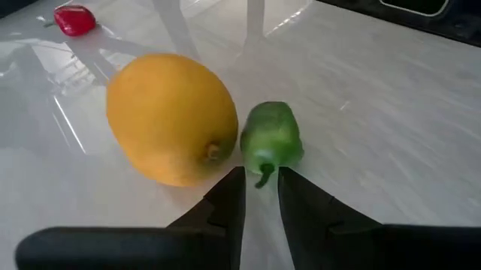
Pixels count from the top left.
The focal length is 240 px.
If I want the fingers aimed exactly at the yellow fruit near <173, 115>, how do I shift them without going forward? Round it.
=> Left by 4 cm, up by 3 cm
